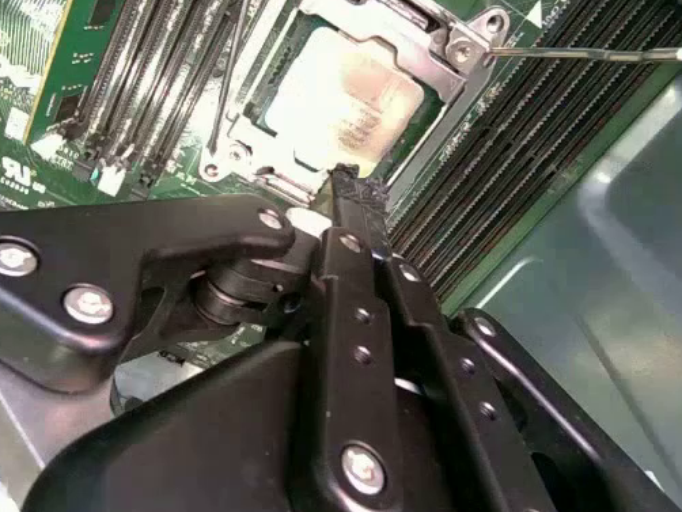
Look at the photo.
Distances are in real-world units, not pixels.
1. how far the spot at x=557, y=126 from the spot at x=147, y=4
roughly 14.3 centimeters
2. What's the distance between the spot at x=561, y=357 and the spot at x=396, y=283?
It comes to 8.6 centimeters.
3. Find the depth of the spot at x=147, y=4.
Close to 16.3 centimeters.
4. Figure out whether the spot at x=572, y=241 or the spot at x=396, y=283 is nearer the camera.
The spot at x=396, y=283, by the look of it.
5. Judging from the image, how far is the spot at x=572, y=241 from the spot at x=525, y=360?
They're about 9.6 centimeters apart.
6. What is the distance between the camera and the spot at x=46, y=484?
Close to 5.2 centimeters.
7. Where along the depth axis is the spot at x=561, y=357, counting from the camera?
Maybe 17.7 centimeters.
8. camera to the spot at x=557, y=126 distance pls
That's 19.2 centimeters.
